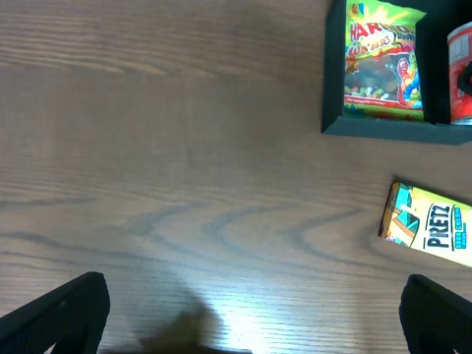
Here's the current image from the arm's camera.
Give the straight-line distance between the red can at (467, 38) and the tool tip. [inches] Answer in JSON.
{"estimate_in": 15.1}
